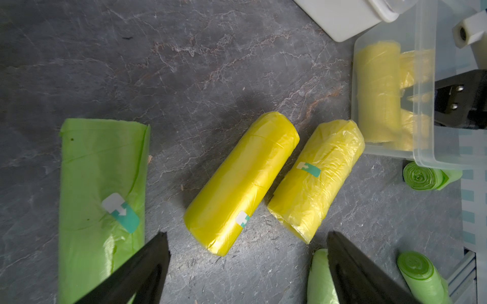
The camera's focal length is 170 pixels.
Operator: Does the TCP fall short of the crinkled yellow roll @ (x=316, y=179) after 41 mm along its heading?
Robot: Yes.
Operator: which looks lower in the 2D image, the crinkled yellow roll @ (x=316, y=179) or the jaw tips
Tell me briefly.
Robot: In the 2D image, the jaw tips appear lower than the crinkled yellow roll @ (x=316, y=179).
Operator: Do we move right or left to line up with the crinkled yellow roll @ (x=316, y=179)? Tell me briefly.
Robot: Right, I think.
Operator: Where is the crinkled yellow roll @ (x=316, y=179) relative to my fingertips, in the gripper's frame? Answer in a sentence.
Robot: Go 75 mm to the right, 22 mm down and 86 mm forward.
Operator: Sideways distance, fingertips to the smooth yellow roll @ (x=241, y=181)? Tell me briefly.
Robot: Around 4 mm to the left.
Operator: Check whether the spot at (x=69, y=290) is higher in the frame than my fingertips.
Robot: No.
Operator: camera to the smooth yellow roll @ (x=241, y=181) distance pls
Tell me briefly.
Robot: It's 150 mm away.
